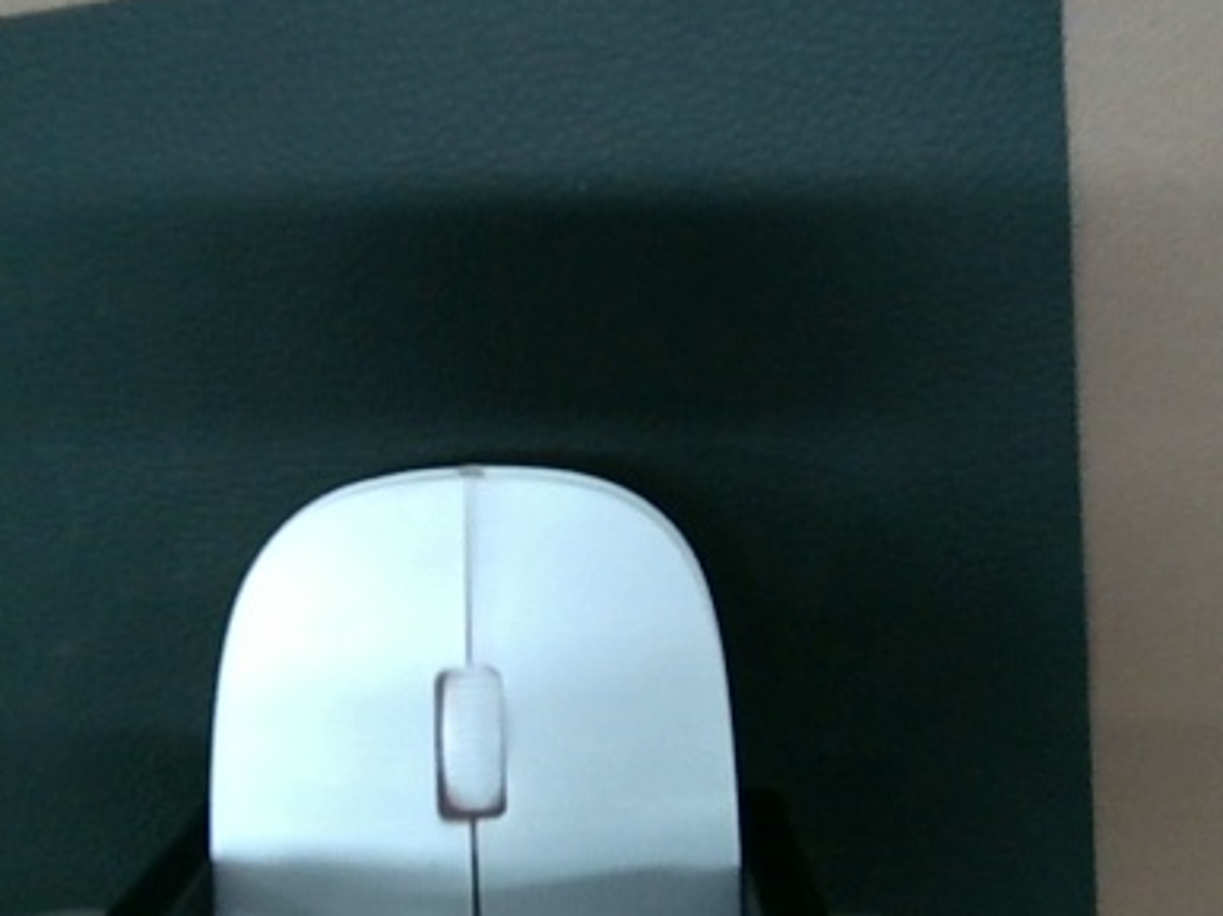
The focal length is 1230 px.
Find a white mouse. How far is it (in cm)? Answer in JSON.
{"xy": [473, 778], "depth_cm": 13.4}
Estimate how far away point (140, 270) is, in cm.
15.6
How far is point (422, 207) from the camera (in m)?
0.15
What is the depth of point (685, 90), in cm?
14.7
